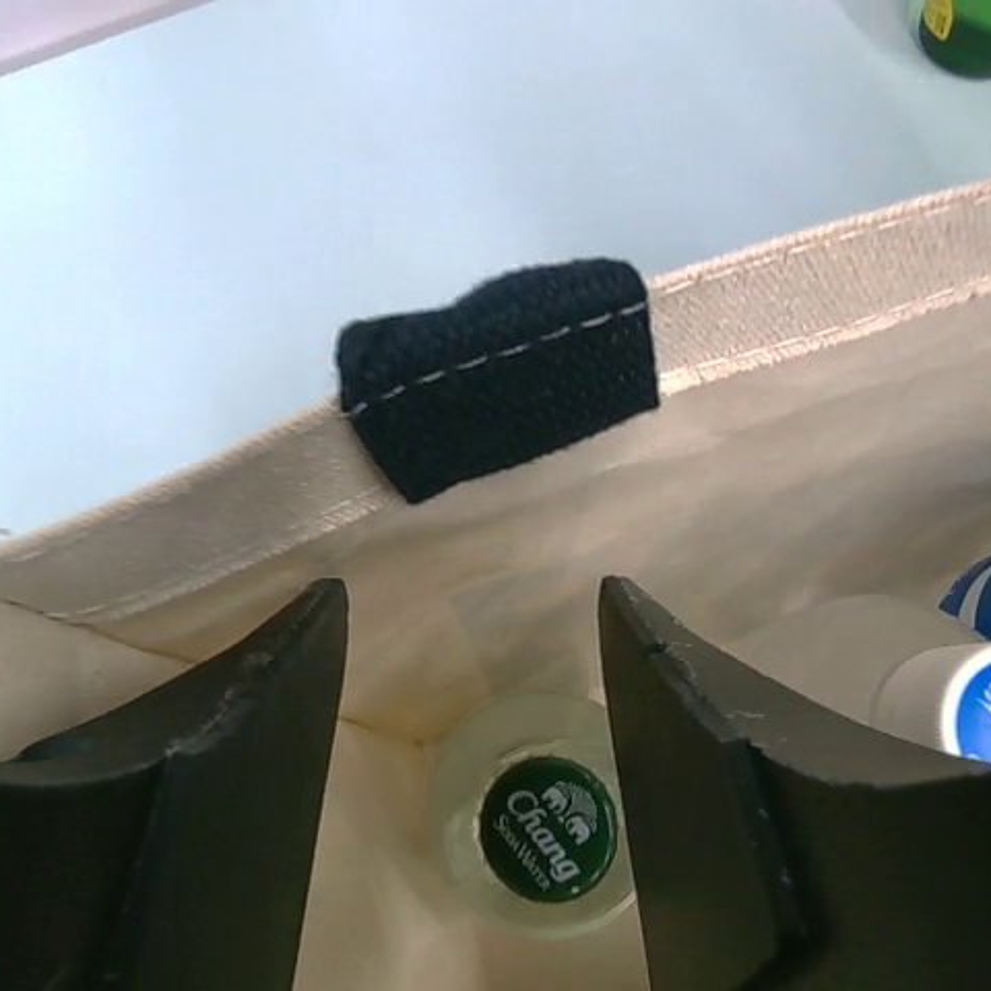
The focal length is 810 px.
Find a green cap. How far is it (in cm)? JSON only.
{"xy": [548, 824], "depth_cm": 15.2}
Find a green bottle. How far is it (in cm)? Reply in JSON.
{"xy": [979, 40], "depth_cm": 39.1}
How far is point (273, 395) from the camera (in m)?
0.369
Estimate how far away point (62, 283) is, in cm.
39.4
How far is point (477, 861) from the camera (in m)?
0.158
